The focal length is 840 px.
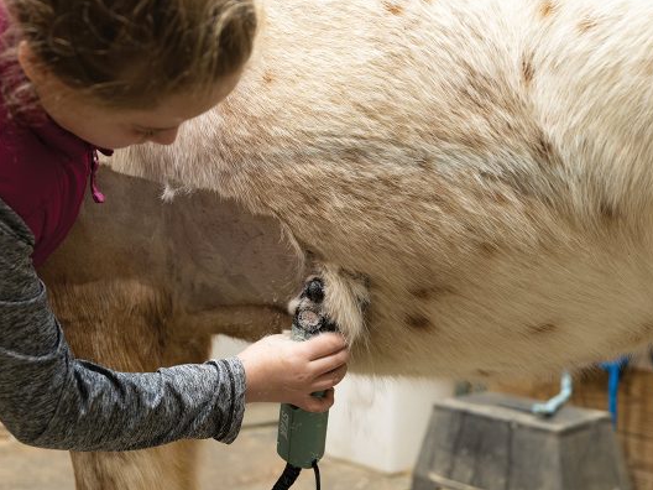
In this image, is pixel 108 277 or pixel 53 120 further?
pixel 108 277

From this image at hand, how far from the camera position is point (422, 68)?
941mm

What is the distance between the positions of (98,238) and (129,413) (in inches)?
14.0

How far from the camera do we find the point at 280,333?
3.37 ft

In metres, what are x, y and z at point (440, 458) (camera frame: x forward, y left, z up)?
(2.00, -0.27, -0.51)

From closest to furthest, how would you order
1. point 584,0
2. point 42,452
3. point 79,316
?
point 584,0 → point 79,316 → point 42,452

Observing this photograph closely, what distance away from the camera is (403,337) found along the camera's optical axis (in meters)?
1.03

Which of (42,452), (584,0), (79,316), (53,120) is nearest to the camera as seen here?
(53,120)

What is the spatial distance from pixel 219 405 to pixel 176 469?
38 centimetres

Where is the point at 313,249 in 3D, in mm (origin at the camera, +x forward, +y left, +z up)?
(998, 16, -5)

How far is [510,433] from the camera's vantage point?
1920mm

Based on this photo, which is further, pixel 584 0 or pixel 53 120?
pixel 584 0

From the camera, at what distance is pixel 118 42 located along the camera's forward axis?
1.98 feet

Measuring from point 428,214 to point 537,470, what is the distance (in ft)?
3.59

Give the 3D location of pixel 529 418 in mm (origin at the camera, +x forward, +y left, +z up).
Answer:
(1924, -469, -400)

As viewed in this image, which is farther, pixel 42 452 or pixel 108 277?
pixel 42 452

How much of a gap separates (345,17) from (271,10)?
0.34ft

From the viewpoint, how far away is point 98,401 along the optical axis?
75 cm

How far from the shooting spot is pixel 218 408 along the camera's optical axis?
811mm

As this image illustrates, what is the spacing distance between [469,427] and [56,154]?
1.47 metres

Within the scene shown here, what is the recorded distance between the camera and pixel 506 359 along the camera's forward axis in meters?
1.07

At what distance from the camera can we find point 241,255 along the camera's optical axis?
1.04 meters

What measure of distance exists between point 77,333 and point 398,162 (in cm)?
47
